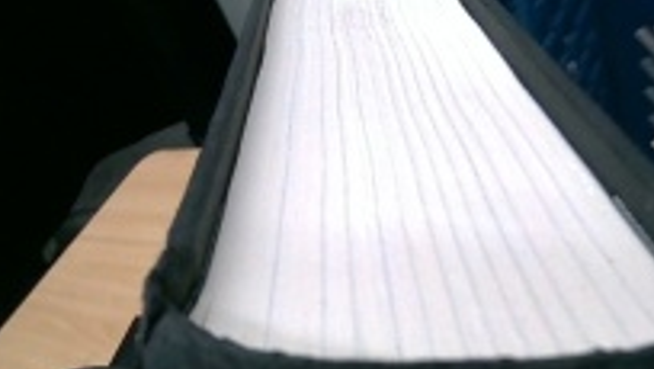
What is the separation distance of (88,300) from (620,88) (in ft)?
1.59

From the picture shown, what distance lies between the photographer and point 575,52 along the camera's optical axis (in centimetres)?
33.7

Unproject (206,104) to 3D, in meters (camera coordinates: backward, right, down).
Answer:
(-1.825, -0.313, -0.206)

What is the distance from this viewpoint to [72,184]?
6.043ft

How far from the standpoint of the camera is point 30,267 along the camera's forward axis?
1.79 meters

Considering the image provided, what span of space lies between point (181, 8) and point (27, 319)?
1185mm

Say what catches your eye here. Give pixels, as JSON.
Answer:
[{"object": "black book", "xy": [444, 213]}]

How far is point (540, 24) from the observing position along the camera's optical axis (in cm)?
29.4

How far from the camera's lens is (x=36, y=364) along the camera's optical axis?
59.8 centimetres

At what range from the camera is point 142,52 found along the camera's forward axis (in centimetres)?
172.6

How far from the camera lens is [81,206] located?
1.88 metres

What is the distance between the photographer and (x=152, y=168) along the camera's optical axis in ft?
2.57

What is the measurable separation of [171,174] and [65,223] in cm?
123.1

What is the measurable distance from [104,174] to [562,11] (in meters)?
1.74

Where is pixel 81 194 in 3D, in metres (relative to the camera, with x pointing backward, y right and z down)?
(-1.873, -0.663, 0.028)
